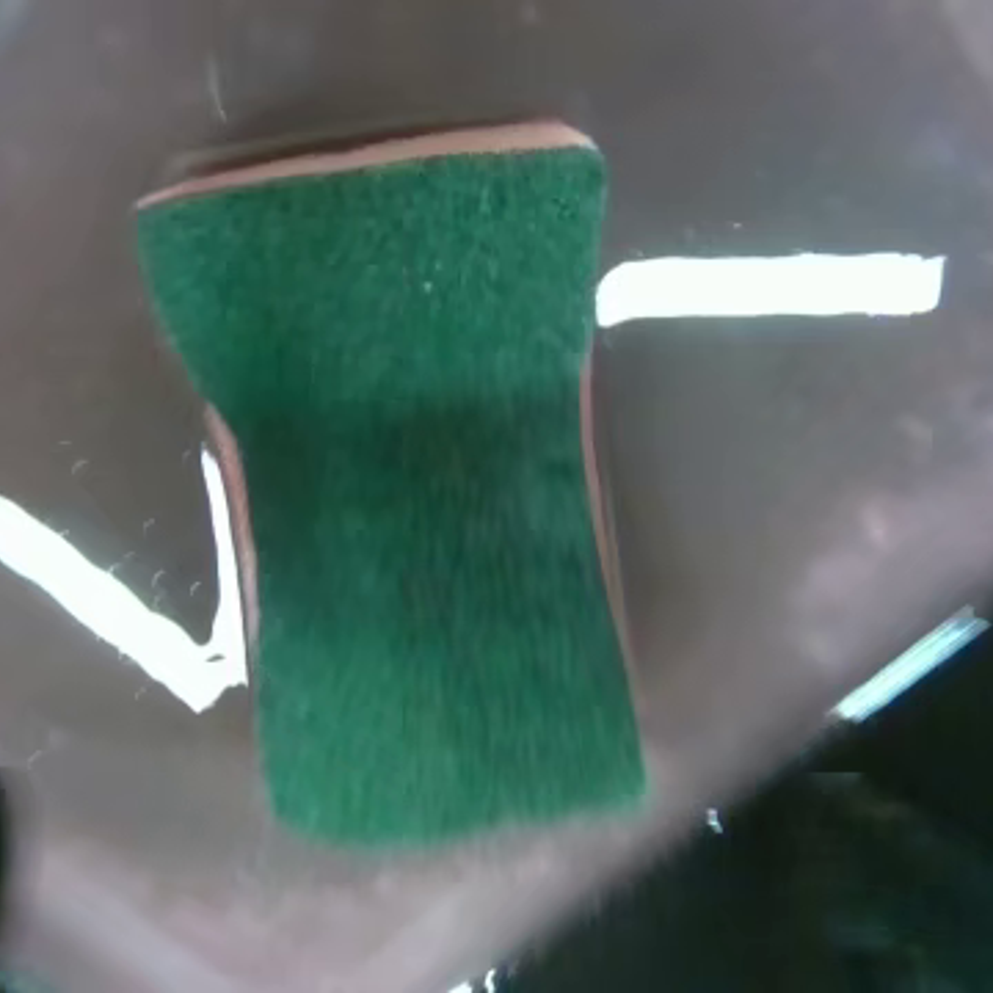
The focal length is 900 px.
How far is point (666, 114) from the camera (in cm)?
12.0
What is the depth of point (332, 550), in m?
0.114
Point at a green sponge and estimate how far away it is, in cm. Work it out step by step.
Location: (409, 497)
Opposite edges: (365, 170), (462, 831)
Apparent size = √((462 − 365)² + (831 − 170)²) = 668 px
Physical size ≈ 8.5 cm
Distance from the camera = focal length × physical size ÷ apparent size = 900 × 8.5 ÷ 668 = 11.5 cm
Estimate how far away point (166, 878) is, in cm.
16.9
